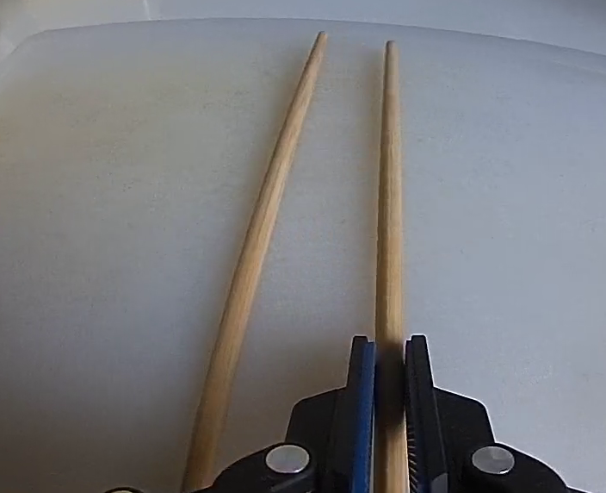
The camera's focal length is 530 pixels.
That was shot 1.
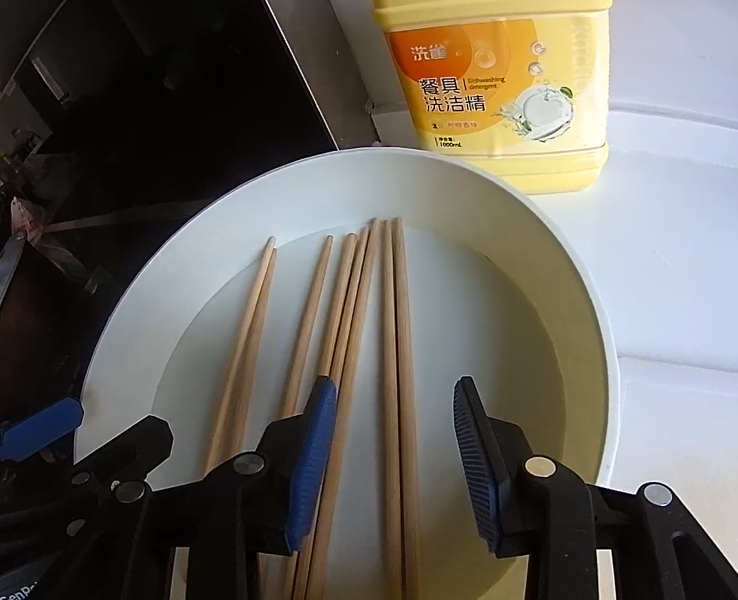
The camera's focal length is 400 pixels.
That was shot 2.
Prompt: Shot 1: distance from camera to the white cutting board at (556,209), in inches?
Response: 6.0 inches.

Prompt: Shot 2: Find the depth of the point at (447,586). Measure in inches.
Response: 5.5 inches.

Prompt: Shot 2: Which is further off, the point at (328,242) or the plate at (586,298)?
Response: The point at (328,242).

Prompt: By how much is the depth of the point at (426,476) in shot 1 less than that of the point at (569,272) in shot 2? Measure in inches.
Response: 2.8 inches.

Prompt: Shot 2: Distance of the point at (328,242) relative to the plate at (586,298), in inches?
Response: 7.1 inches.

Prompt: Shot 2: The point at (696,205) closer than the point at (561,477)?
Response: No.

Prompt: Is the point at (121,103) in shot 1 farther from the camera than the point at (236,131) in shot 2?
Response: No.

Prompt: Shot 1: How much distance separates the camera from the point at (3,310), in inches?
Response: 6.2 inches.

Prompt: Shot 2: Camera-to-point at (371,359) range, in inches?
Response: 8.5 inches.

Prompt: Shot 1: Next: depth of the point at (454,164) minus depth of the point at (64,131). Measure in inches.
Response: -1.5 inches.

